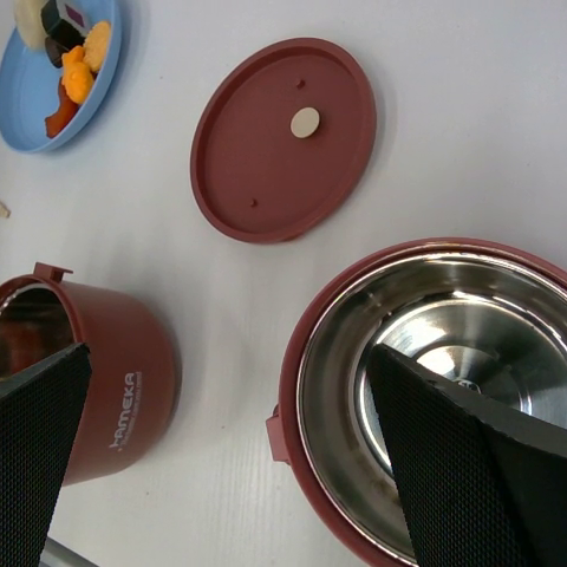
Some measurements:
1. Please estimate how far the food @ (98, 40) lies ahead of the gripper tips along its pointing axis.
38.7 centimeters along the approach axis.
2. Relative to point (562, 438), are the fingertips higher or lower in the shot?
In the shot, the fingertips appear higher than point (562, 438).
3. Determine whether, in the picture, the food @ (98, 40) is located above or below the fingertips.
The food @ (98, 40) appears above the fingertips in the picture.
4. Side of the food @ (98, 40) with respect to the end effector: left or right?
The answer is left.
